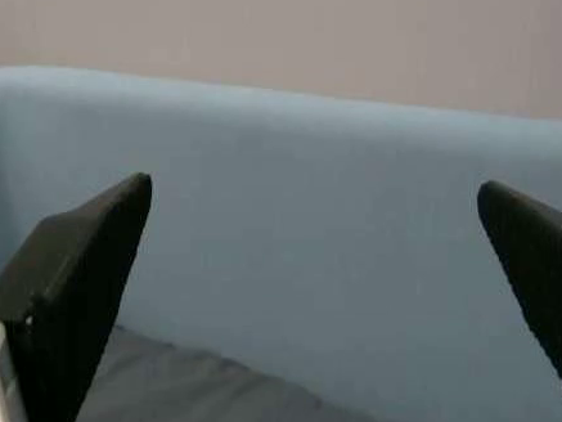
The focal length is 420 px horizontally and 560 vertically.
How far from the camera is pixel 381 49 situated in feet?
2.322

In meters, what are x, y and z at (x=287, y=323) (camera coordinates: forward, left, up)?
(0.739, -0.011, -0.148)

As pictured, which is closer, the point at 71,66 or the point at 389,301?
the point at 389,301

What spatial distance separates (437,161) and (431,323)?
190mm

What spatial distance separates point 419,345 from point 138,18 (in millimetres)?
715

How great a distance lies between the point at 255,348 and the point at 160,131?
0.345 meters

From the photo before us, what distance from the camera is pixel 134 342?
2.435 feet

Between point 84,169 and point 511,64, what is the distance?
0.794 m

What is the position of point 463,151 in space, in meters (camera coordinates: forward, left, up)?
(0.594, -0.261, 0.064)

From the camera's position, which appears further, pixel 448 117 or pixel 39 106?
pixel 39 106

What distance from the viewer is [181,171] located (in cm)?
76.1

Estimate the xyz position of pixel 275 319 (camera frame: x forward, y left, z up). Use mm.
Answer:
(746, 9, -144)

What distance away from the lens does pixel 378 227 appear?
0.654 meters

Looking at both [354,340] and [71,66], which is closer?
[354,340]

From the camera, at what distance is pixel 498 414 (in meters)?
0.638

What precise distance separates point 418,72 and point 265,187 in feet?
0.969

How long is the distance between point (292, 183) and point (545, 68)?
415mm

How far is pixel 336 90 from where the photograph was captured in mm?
747

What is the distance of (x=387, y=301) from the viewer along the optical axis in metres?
0.668

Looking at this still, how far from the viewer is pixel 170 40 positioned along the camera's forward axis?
837 millimetres

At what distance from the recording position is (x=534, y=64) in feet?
2.099
